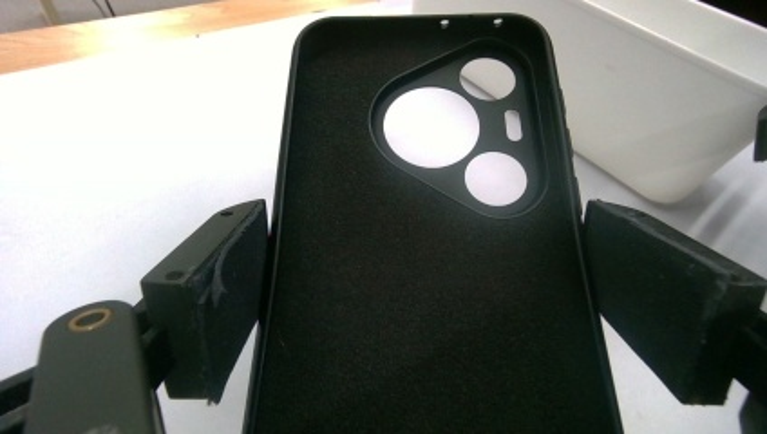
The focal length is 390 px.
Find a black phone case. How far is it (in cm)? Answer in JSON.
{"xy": [433, 331], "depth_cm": 8.4}
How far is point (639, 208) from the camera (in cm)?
26.7
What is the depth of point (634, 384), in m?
0.186
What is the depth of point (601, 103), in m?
0.260
